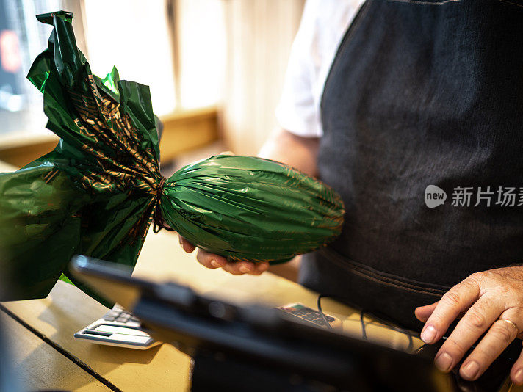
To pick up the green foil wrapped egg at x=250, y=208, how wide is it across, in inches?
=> around 4.5 inches
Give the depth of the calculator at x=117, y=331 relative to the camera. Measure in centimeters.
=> around 60.0 centimeters
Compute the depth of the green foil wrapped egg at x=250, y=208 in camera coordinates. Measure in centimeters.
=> around 59.2 centimeters
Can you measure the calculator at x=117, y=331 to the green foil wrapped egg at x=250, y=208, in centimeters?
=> around 20.3 centimeters
